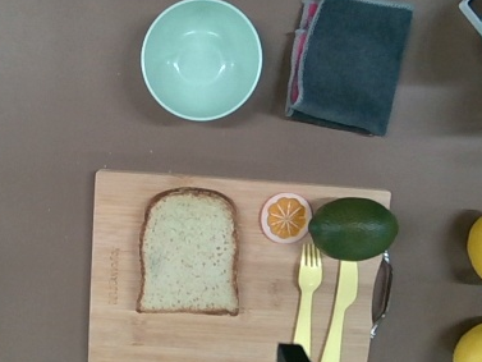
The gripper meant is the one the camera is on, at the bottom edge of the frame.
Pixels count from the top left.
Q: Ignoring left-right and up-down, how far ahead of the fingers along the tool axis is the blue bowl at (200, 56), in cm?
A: roughly 39.2 centimeters
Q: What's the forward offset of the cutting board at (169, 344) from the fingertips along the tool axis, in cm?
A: roughly 40.3 centimeters
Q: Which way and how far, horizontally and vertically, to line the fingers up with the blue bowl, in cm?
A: right 4.9 centimeters, up 14.3 centimeters
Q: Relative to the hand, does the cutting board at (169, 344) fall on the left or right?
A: right
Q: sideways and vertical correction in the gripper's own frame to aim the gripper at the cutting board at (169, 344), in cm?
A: right 1.6 centimeters, down 19.0 centimeters
